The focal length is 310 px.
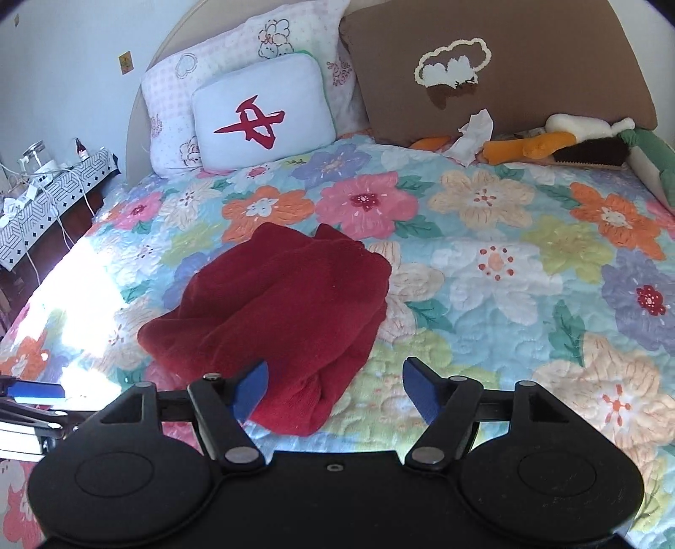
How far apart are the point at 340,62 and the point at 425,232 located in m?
0.48

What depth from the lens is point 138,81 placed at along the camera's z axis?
797 mm

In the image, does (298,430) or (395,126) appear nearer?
(298,430)

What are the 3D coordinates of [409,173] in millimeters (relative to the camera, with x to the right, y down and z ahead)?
(125, -201, 493)

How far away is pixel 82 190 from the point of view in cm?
96.6

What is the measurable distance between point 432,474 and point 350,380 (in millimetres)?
197

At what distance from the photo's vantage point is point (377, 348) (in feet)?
0.94

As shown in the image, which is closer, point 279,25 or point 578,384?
point 578,384

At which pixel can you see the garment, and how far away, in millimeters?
(279, 313), 246 millimeters

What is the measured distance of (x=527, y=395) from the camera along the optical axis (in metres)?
0.08

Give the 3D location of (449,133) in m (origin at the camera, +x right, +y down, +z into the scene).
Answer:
(0.218, -0.305, 0.516)

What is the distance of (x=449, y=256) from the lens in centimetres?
34.9

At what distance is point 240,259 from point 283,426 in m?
0.17

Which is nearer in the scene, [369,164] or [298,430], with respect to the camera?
[298,430]

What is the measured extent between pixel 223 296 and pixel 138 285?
0.27 meters

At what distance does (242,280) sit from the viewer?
0.29 metres

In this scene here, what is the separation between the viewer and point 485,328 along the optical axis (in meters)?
0.27

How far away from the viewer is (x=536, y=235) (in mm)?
340
